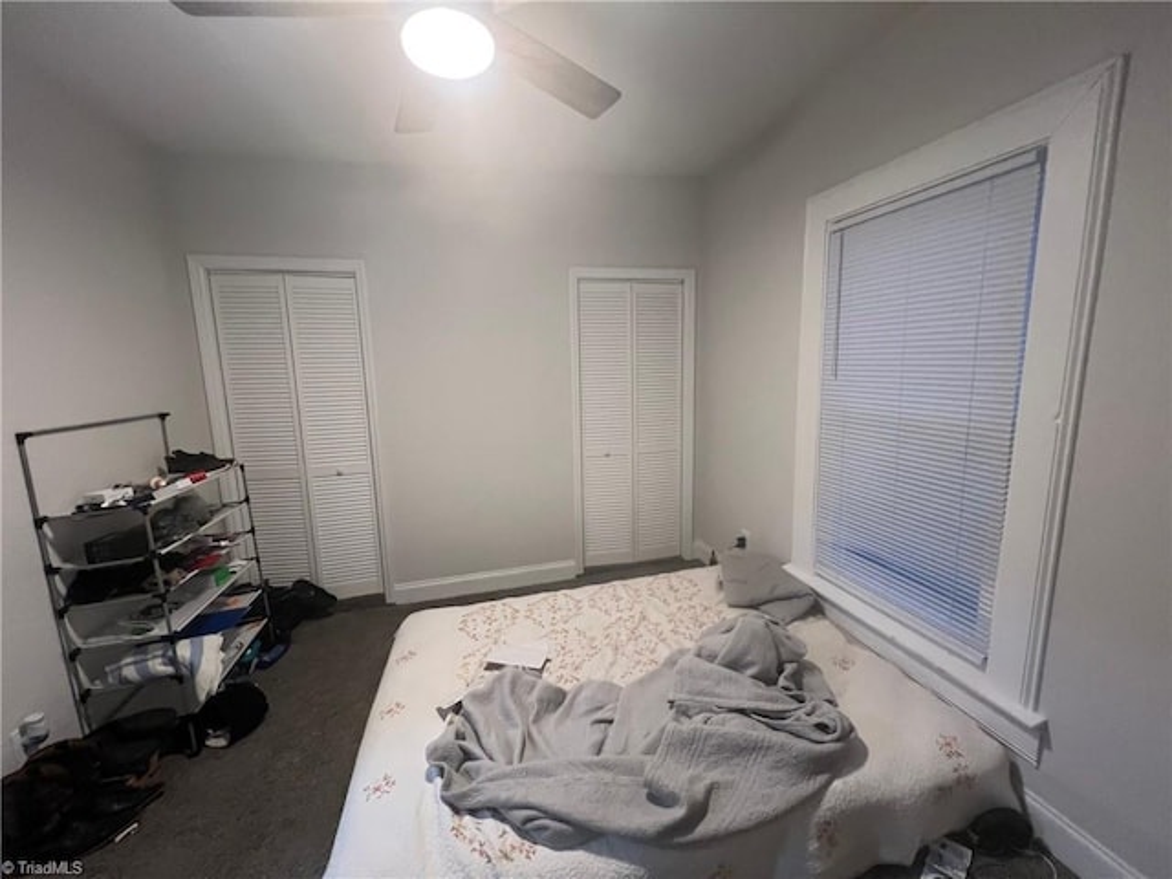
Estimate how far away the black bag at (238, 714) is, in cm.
198.8
